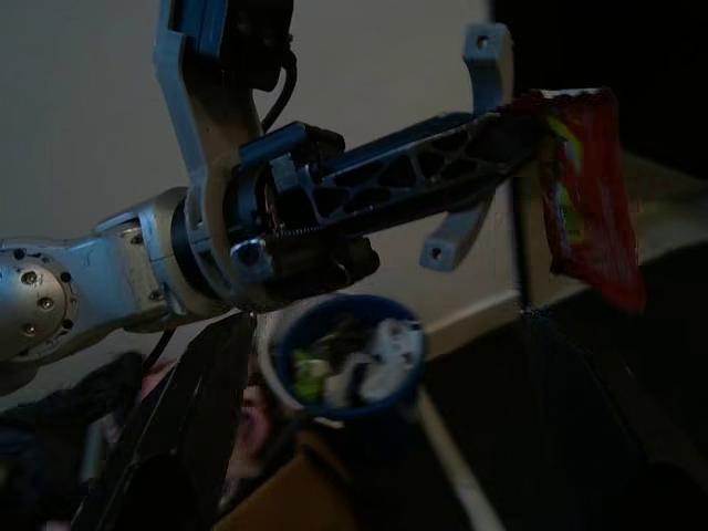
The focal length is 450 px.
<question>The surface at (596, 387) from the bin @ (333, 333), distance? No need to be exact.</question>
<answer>33in</answer>
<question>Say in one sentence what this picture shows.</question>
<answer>The picture shows a robot arm holding a red packet in a dim room, with a filled blue container below.</answer>
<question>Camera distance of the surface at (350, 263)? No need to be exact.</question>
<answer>6in</answer>
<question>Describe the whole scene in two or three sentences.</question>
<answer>A silver and black robot arm reaches in from the left, its gripper holding a shiny red packet with yellow-green markings. Below it is a round blue container filled with mixed items, with a cluttered area and a brown cardboard-like piece at the lower left. The room is dim, with a pale wall behind the arm and dark areas on the right.</answer>
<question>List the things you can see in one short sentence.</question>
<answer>A robot arm, a red packet, a blue container of mixed items, a pale wall, a brown cardboard-like piece and dark gripper fingers are in view.</answer>
